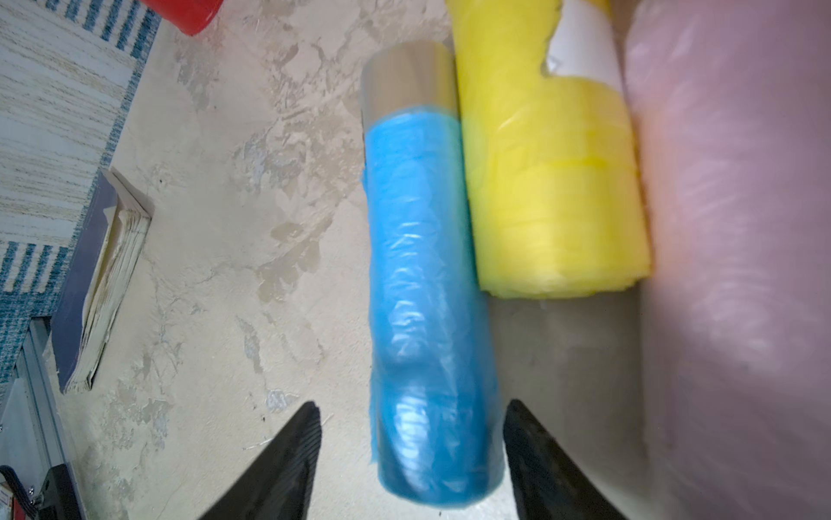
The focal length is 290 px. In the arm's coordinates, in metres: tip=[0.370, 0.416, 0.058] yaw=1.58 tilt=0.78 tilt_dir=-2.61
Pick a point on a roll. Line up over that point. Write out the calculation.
Roll: pixel (434, 403)
Going straight down, the gripper lands at: (412, 424)
Offset right in the picture ≈ 0.007 m
Offset up in the picture ≈ 0.007 m
Picture right, in the arm's axes = (cos(yaw), sin(yaw)) = (cos(1.58), sin(1.58)) = (-0.009, 1.000)
Picture up, in the arm's axes = (-sin(yaw), cos(yaw)) = (-1.000, -0.009)
Move = offset right · picture right + offset up · picture up = 0.007 · (-0.009, 1.000) + 0.007 · (-1.000, -0.009) = (-0.007, 0.007) m
Target = tip + move = (0.370, 0.416) + (-0.007, 0.007) = (0.363, 0.423) m
Length of the move = √((-0.007)² + 0.007²) = 0.010 m
Lined up to begin with (within 0.02 m)? 0.010 < 0.02, so yes
